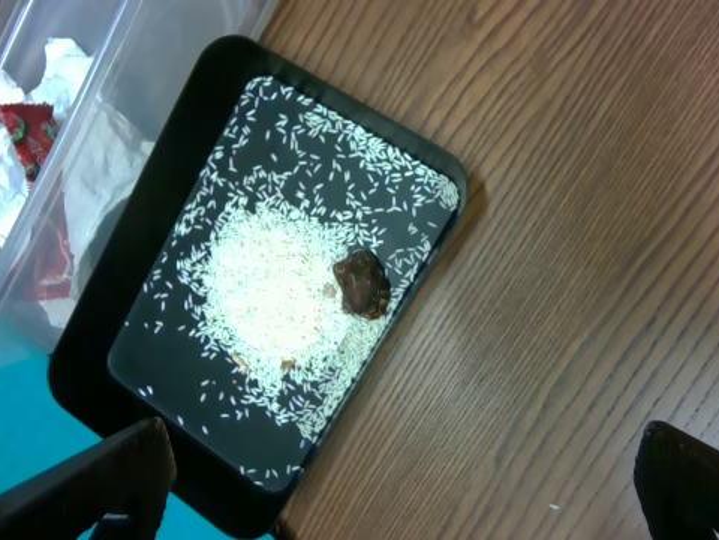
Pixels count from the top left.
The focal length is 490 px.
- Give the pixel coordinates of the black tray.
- <92, 345>
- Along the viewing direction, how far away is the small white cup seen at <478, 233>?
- can't see any small white cup
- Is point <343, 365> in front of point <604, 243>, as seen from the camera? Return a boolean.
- false
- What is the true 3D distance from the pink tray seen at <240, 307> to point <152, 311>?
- pink tray not visible
